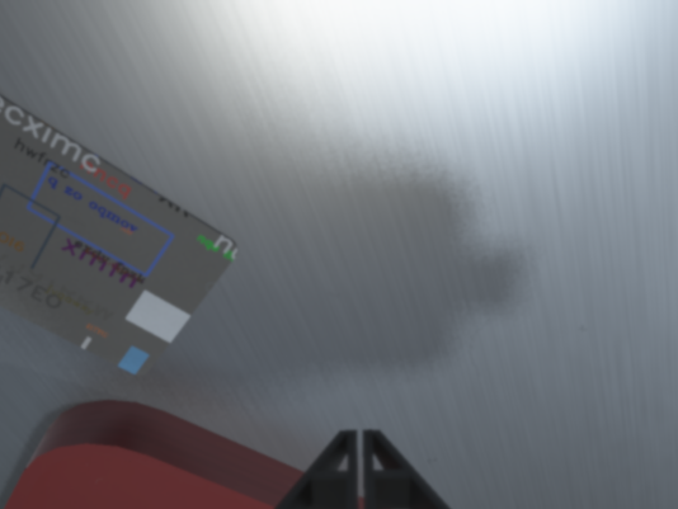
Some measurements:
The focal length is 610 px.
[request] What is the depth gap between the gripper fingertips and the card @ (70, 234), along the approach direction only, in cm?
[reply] 5.1 centimetres
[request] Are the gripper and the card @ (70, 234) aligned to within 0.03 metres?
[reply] no
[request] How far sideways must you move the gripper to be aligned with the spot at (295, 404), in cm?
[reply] 1.8 centimetres to the left
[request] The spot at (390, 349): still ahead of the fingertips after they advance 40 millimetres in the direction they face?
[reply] yes
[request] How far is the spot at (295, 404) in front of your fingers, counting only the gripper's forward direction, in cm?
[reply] 5.3 centimetres
